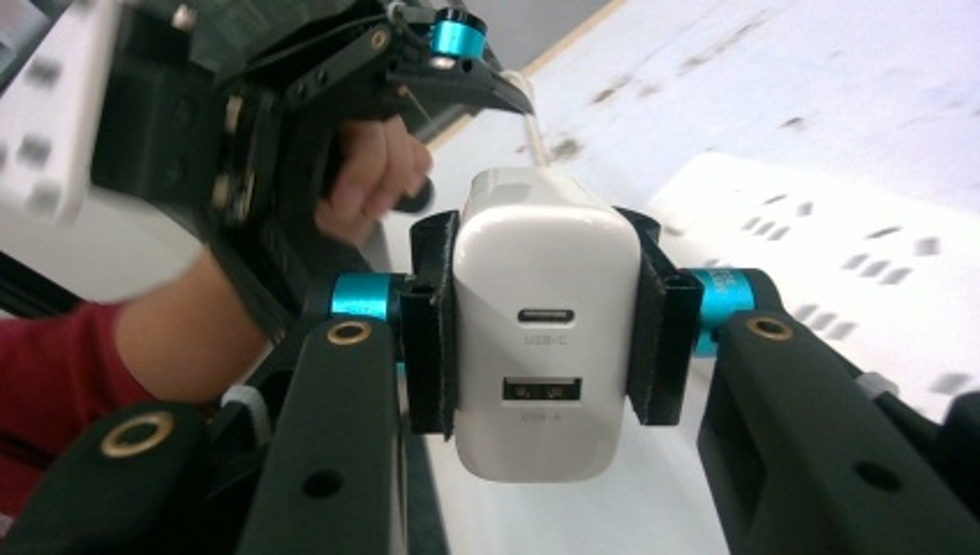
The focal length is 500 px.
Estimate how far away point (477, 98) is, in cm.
15.2
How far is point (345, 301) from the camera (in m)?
0.090
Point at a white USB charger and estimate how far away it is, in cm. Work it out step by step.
Position in the image: (544, 324)
Endpoints: (458, 321), (632, 321)
Apparent size = 632 - 458 = 174 px
Real size ~ 3.2 cm
Depth = focal length * real size / apparent size = 500 * 3.2 / 174 = 9.2 cm
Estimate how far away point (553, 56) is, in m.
0.523
